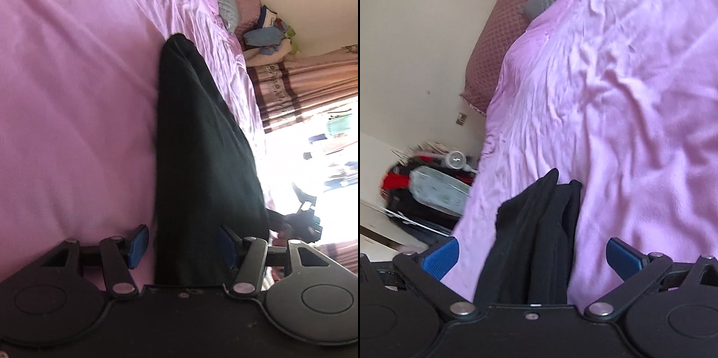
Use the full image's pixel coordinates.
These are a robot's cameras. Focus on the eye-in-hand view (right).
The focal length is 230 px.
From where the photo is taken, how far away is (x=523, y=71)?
1.304m

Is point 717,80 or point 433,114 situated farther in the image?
point 433,114

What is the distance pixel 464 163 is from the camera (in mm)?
2571

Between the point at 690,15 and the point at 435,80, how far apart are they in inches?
100.92

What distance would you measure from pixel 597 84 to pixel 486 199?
2.101ft

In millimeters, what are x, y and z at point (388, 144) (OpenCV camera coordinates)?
(-2058, -494, 2714)

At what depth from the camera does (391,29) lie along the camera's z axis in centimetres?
171.1

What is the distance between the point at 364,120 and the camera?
2438 mm

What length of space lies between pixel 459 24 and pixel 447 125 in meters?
1.227

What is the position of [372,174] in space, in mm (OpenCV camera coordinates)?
(-2066, -71, 2392)

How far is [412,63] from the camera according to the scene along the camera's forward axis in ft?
6.661

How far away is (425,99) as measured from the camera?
7.708ft

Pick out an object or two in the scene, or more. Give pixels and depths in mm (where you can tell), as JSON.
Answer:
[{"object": "maroon pillow", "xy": [496, 49], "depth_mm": 1803}, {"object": "pink sheet", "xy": [671, 124]}]

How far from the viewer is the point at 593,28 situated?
49.9 centimetres

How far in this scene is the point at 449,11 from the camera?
5.569 feet

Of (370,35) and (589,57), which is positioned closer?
(589,57)

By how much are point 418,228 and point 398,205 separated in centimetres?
33.2

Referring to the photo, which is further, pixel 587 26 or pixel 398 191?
pixel 398 191
